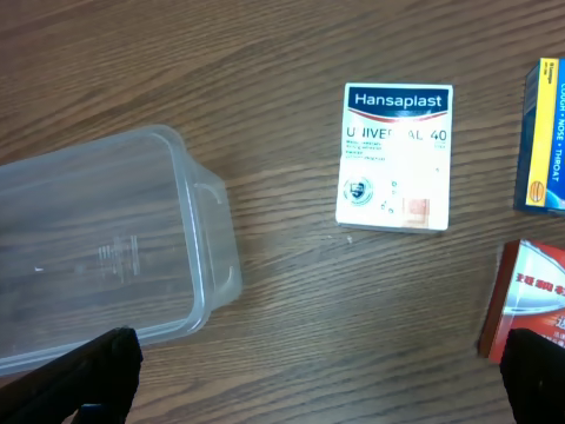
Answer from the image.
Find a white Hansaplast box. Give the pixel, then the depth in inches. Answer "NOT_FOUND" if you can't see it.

(396, 153), 11 in

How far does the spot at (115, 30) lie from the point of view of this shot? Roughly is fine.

15 in

